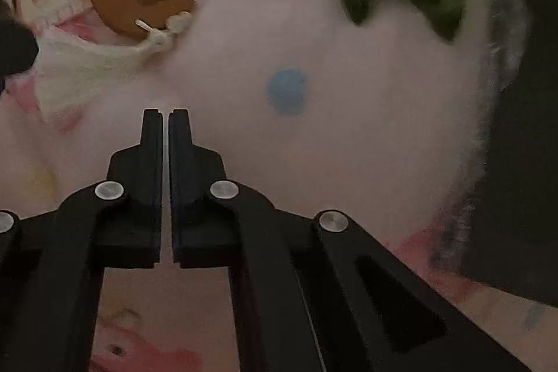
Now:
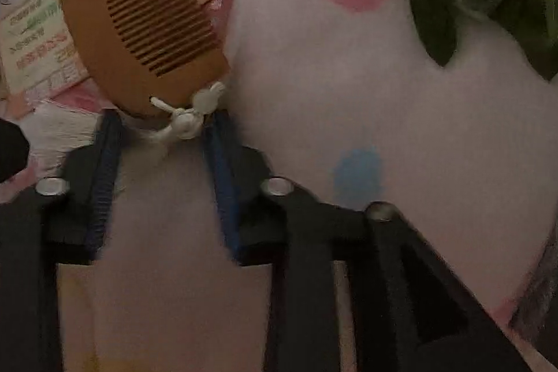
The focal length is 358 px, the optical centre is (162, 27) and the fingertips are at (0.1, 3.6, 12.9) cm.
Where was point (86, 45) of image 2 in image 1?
out of view
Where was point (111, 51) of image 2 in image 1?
out of view
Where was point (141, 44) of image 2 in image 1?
out of view
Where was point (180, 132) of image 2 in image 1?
[154, 44]
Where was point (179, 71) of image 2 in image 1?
[159, 4]
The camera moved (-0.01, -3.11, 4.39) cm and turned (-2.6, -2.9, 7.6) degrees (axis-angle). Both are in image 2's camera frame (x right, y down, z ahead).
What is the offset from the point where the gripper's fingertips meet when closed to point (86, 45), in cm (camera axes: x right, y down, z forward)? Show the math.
Match in image 1: out of view, so can't triangulate
Depth by eye ≈ 13.1 cm
Right of the camera = (x - centre x) · depth / focal length = (86 - 162) · 13.1 / 358 = -2.8 cm
Down from the camera = (y - centre y) · depth / focal length = (45 - 27) · 13.1 / 358 = 0.7 cm
Offset = (right, down, depth) - fingertips = (-2.8, 0.7, 13.1) - (0.1, 3.6, 12.9) = (-2.9, -2.9, 0.2) cm
Between the fingers? no
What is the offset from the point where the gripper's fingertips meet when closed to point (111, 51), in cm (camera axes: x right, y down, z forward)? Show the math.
Match in image 1: out of view, so can't triangulate
Depth by eye ≈ 12.5 cm
Right of the camera = (x - centre x) · depth / focal length = (111 - 162) · 12.5 / 358 = -1.8 cm
Down from the camera = (y - centre y) · depth / focal length = (51 - 27) · 12.5 / 358 = 0.8 cm
Offset = (right, down, depth) - fingertips = (-1.8, 0.8, 12.5) - (0.1, 3.6, 12.9) = (-1.9, -2.8, -0.4) cm
Between the fingers? no
